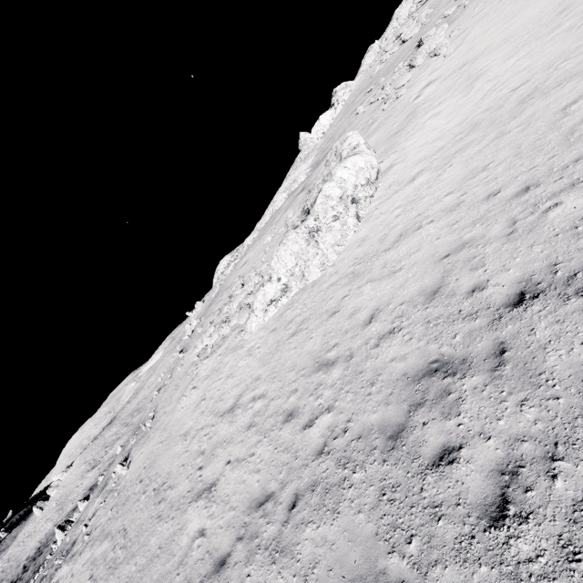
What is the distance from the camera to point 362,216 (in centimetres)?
1508

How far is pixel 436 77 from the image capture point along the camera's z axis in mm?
19109

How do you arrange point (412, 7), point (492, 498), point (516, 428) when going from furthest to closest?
point (412, 7), point (516, 428), point (492, 498)

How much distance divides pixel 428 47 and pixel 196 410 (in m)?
30.3

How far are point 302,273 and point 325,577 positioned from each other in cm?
1158

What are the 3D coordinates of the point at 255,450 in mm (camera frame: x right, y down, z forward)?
(-1187, 5244, 9617)

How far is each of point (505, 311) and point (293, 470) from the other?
21.3 ft

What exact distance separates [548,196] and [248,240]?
28.3m

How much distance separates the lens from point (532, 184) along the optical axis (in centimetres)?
838

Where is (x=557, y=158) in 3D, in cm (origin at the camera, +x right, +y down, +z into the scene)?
(765, -384, 840)

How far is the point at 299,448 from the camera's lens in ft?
26.8

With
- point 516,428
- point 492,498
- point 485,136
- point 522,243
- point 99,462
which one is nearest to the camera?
point 492,498

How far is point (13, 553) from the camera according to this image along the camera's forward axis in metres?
65.2

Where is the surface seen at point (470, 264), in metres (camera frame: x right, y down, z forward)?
(4.92, -0.74, 8.01)

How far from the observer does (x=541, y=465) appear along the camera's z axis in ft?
13.5

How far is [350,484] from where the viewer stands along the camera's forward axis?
6227 mm

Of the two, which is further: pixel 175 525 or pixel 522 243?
pixel 175 525

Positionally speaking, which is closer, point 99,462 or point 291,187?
point 291,187

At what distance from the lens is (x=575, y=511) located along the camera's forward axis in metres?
3.61

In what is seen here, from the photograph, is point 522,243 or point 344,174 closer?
point 522,243

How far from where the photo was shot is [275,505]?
743cm

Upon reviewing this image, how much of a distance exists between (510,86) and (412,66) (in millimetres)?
13072

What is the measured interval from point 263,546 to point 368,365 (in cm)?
501
